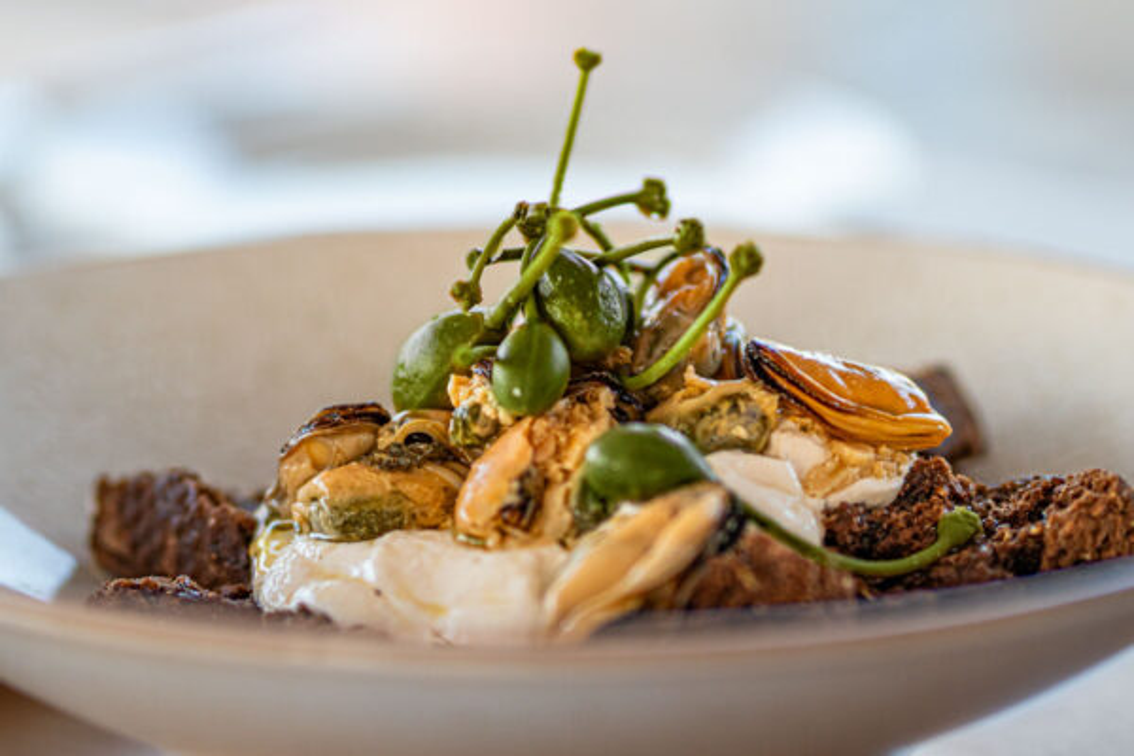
<question>Distance of the dark rye bread at (195,601) from the lens (millimeters)? Answer in a sentence.</question>
<answer>The camera is 309 mm from the dark rye bread at (195,601).</answer>
<question>how long is the dark rye bread at (195,601) actually, not in the image
Answer in millimeters. Tell me briefly.</question>
<answer>38 mm.</answer>
